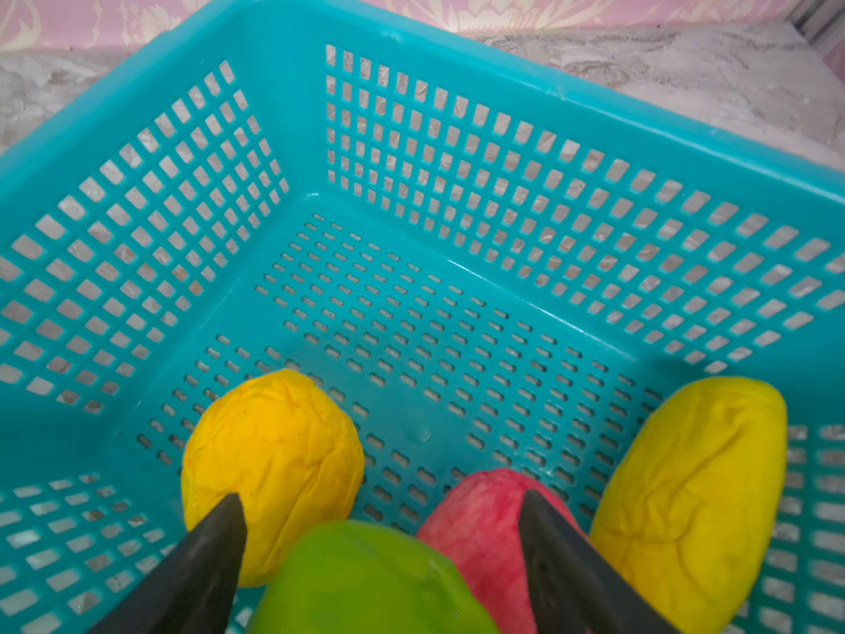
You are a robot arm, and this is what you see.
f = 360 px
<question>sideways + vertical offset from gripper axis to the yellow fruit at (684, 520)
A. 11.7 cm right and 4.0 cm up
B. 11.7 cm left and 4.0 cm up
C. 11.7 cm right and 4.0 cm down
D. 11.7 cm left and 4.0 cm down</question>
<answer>C</answer>
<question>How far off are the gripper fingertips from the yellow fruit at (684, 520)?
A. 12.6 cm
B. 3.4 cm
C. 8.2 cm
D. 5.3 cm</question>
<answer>A</answer>
